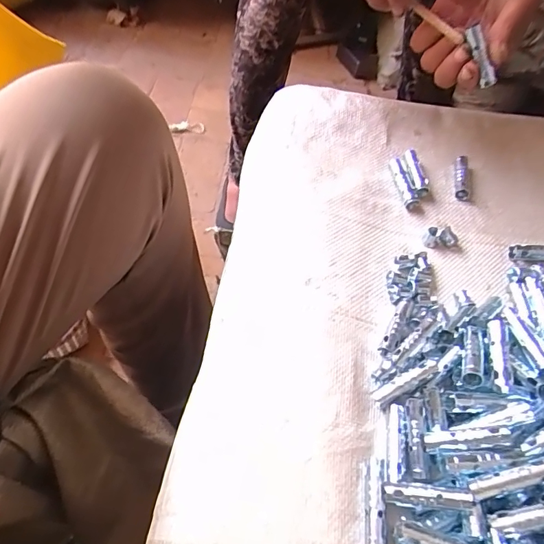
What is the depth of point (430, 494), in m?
0.216
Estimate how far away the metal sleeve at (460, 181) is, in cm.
35.4
